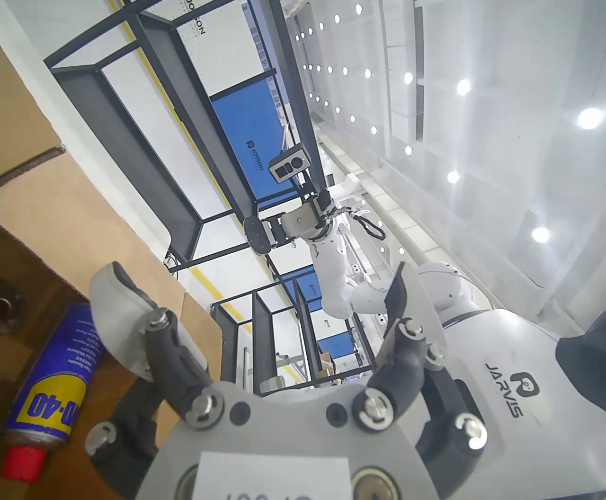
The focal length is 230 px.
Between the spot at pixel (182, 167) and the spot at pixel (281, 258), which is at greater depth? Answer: The spot at pixel (281, 258)
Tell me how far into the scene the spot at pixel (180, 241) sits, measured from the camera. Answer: ~104cm
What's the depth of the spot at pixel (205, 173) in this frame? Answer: ~268cm
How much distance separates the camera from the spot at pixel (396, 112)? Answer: ~464cm
